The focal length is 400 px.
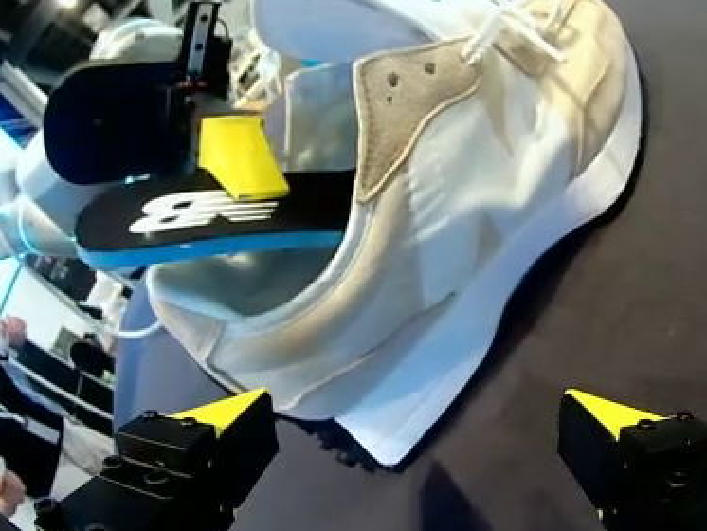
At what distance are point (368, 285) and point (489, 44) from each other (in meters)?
0.10

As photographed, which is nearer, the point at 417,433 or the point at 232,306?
the point at 232,306

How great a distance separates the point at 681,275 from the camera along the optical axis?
0.373ft

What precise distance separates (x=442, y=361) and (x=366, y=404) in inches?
1.37

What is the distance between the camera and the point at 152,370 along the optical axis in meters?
0.46

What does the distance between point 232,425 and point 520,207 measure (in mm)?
123

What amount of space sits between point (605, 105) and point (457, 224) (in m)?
0.09

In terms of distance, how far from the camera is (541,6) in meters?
0.16

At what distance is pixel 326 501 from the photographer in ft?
0.58

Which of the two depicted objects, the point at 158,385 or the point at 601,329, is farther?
the point at 158,385

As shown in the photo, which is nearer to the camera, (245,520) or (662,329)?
(662,329)

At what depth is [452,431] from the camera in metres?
0.15

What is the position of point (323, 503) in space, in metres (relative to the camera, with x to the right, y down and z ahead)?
(-0.020, 0.122, 0.179)

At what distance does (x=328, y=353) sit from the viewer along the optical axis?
13.1 cm

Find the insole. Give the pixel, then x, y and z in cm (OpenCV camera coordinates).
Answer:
(194,219), at (-5.2, -1.5, 12.3)

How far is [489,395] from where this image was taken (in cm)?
15.1

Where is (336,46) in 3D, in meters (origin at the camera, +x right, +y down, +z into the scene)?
(-0.010, -0.090, 0.147)

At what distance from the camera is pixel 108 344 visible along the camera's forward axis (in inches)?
143.79
